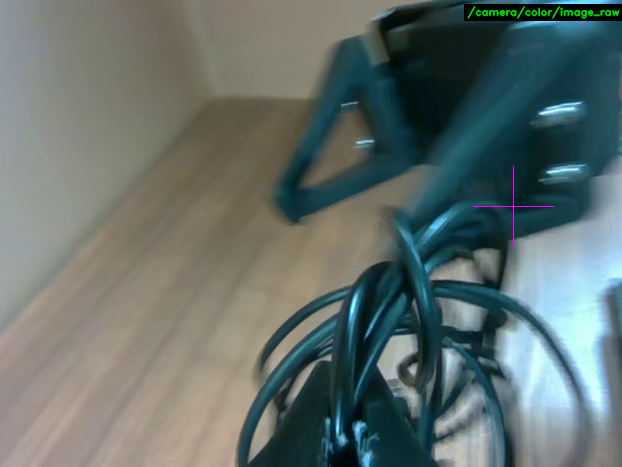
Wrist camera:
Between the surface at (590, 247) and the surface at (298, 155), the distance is 505 mm.
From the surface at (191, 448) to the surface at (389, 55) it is 411 mm.
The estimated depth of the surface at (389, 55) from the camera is 171 mm.
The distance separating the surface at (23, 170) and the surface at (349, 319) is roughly 645 mm.
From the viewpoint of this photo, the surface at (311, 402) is 72 mm away.
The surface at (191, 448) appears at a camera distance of 425 mm.
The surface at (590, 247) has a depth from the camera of 508 mm.
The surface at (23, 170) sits 592 mm from the camera.
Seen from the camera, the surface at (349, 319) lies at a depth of 87 mm.
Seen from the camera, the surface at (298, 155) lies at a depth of 162 mm.
